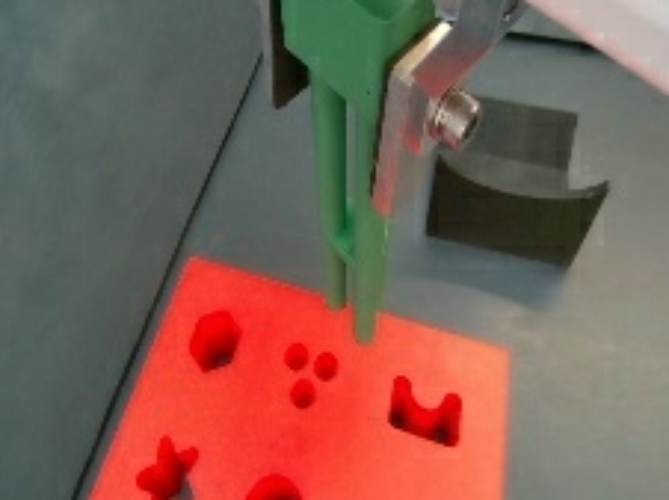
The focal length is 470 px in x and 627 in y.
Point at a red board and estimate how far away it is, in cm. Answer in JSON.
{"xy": [389, 451], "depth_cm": 27.5}
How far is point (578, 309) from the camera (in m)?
0.363
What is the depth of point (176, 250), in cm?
41.5
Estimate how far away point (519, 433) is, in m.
0.322
